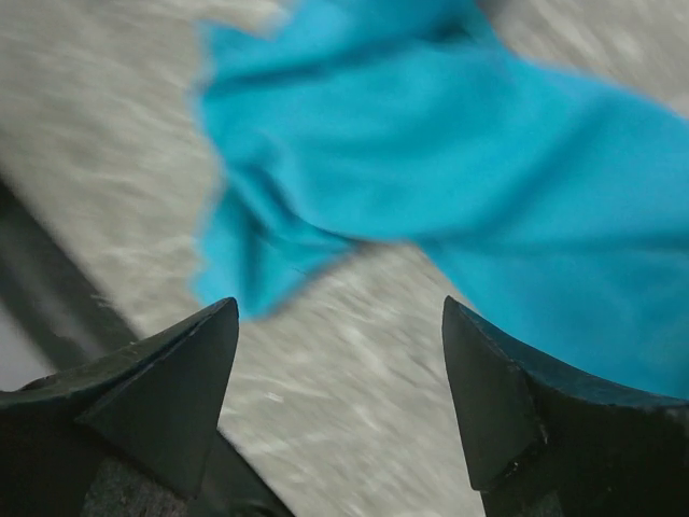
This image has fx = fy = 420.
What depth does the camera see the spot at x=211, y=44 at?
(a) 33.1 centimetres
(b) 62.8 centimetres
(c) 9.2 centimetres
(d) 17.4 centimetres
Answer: a
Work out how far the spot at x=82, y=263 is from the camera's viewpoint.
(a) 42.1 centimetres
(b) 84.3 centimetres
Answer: a
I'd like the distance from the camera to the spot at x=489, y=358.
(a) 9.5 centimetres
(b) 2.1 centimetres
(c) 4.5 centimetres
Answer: a
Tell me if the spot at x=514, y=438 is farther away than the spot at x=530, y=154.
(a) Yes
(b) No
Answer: b
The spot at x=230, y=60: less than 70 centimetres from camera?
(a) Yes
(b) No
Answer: a
